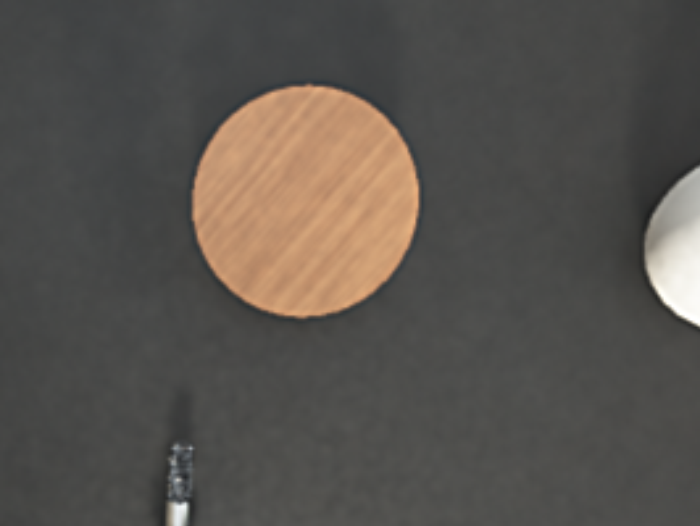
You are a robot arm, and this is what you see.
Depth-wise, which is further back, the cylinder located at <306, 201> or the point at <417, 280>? the point at <417, 280>
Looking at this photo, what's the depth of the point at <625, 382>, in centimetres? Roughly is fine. 18 centimetres
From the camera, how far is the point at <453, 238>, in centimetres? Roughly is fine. 17 centimetres
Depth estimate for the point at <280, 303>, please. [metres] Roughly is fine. 0.14 metres
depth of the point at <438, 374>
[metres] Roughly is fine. 0.17 metres
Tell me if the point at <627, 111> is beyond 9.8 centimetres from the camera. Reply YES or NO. YES
